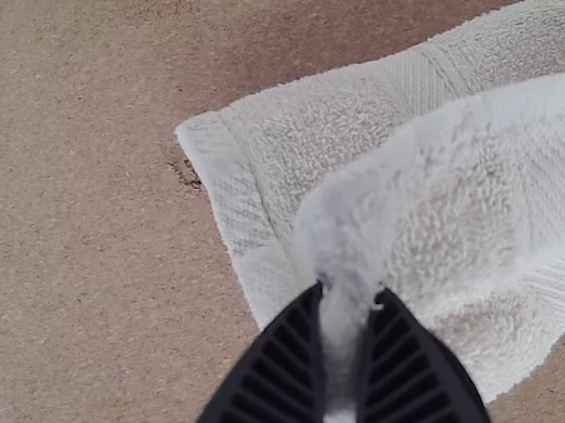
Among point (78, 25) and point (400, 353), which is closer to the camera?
point (400, 353)

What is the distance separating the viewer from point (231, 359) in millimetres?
238

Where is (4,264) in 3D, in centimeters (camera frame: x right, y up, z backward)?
(-11.2, -2.0, -25.2)

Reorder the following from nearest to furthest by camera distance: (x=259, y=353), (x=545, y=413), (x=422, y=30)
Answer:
(x=259, y=353)
(x=545, y=413)
(x=422, y=30)

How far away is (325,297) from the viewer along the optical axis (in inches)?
4.99

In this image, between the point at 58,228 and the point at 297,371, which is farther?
the point at 58,228

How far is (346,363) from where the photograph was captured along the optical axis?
0.120 metres

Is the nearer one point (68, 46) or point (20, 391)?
point (20, 391)

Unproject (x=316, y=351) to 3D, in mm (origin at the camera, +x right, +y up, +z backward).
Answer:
(5, -23, -113)

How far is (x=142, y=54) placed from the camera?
0.259m

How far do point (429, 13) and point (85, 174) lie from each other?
0.145 metres

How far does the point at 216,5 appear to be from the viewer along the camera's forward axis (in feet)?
0.853

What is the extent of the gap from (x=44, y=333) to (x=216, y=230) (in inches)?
3.11

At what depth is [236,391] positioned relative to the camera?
0.096 meters

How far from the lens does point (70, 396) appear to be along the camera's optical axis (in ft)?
0.791

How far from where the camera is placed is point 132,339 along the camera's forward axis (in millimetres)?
242

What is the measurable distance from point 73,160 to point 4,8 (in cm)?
8.7

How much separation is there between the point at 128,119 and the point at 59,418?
0.117 m

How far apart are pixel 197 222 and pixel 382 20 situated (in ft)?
0.337

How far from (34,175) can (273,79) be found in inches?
3.99

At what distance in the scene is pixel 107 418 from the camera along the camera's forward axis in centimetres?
23.8

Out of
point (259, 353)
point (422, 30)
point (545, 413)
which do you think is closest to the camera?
point (259, 353)

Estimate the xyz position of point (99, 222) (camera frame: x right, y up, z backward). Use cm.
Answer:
(-6.9, -0.4, -25.0)
